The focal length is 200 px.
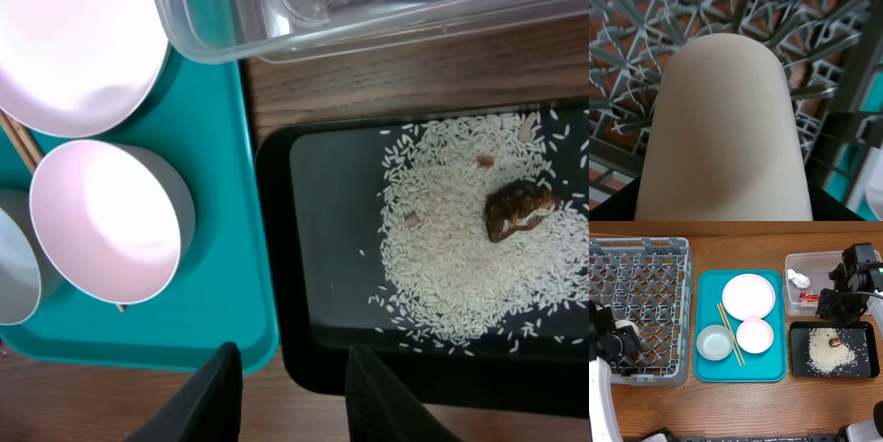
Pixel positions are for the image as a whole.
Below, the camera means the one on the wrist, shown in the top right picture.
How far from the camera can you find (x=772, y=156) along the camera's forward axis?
0.224 ft

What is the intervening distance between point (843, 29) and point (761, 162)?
10.40 inches

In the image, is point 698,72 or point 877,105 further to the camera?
point 877,105

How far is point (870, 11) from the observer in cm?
26.1

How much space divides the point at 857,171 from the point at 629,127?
230 millimetres

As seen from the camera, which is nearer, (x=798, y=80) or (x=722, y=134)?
(x=722, y=134)

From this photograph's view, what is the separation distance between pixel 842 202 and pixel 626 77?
26.5cm

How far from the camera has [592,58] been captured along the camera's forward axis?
8.89 inches

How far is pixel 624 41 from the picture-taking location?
237 mm

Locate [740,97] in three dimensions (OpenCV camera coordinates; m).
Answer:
(0.002, -0.005, 0.075)

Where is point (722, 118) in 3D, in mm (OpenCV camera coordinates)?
(-5, 3, 70)

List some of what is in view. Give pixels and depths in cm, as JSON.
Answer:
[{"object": "small white cup", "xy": [725, 122], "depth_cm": 6.9}]

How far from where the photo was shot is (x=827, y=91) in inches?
7.02

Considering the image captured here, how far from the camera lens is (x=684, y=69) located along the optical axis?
0.08 metres

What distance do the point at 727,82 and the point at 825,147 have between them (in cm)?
19.8

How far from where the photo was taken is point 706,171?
6.1 centimetres

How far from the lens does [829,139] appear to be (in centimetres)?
23.5

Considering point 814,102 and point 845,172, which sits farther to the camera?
point 814,102
